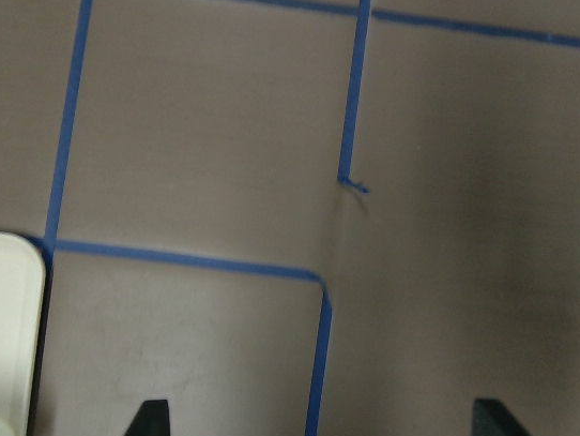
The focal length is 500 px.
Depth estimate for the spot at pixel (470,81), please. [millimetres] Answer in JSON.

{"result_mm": 447}

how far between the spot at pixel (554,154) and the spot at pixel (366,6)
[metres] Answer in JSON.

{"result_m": 0.215}

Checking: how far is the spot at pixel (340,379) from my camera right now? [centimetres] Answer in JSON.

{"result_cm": 45.9}

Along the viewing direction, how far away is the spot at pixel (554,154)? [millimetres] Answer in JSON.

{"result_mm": 451}

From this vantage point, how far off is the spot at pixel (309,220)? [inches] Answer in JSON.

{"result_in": 17.8}

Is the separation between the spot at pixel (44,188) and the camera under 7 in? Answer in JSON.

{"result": false}

